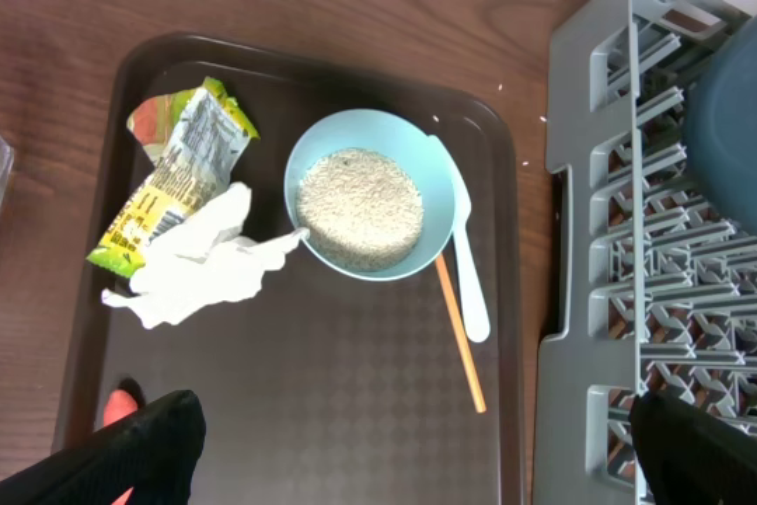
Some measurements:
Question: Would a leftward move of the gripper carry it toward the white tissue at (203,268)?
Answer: yes

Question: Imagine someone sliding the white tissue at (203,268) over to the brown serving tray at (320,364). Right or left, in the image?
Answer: right

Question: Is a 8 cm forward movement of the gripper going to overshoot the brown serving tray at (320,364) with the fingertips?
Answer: no

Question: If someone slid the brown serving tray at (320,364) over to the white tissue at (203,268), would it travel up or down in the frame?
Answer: up

